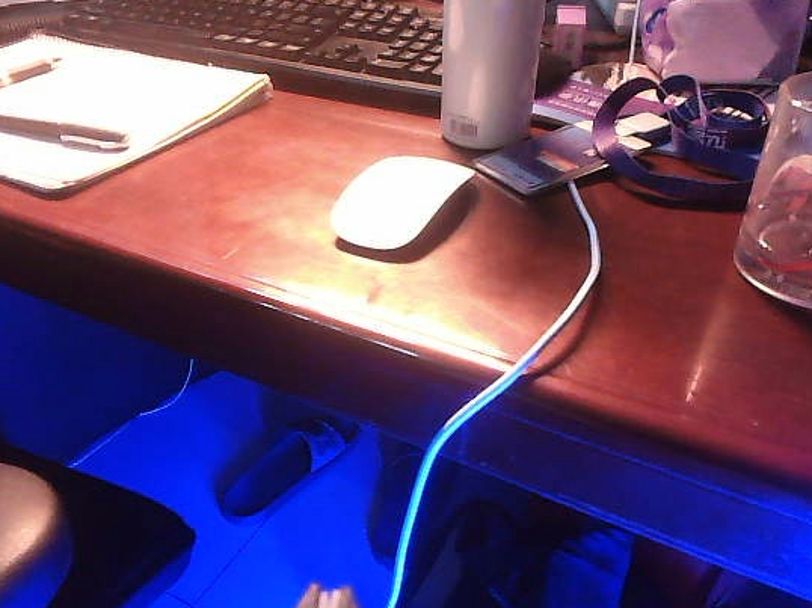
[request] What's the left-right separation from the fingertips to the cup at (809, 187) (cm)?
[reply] Right 18.6 cm
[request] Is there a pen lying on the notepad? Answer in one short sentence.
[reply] Yes, there is a pen on the notepad.
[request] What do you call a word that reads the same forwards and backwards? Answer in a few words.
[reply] A palindrome
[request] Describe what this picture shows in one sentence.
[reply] A reddish-brown wooden desk holds a white mouse, a notepad with pens, a keyboard, a pale cylindrical container, a lanyard and a clear cup, with blue light on the floor below.
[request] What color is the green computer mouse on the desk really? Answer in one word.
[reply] White
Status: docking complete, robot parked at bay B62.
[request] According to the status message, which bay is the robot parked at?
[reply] Bay B62
